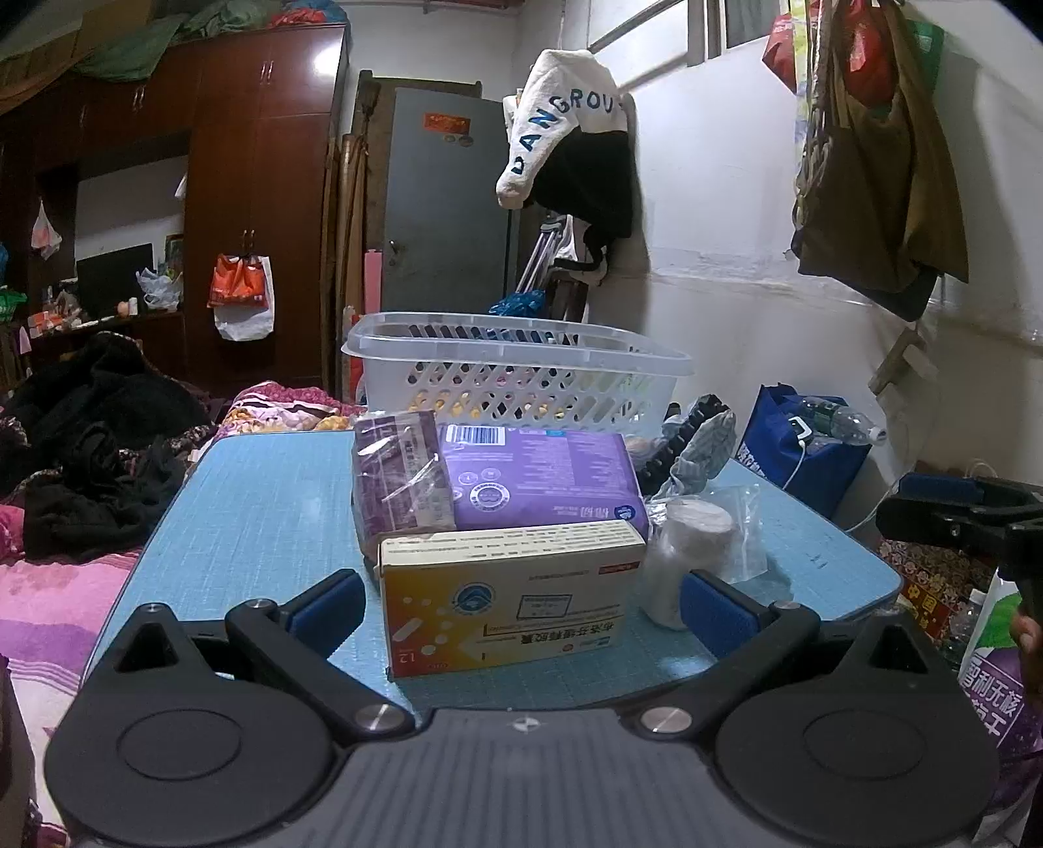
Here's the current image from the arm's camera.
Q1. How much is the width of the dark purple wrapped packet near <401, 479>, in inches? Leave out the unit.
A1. 1.7

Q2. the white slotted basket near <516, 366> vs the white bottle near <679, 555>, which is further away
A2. white slotted basket

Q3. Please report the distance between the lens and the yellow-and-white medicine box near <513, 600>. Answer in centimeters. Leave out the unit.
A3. 21.3

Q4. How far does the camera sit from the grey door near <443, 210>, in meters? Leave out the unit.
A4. 2.493

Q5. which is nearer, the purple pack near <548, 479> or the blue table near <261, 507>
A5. purple pack

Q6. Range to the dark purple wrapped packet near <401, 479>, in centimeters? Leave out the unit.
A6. 21.8

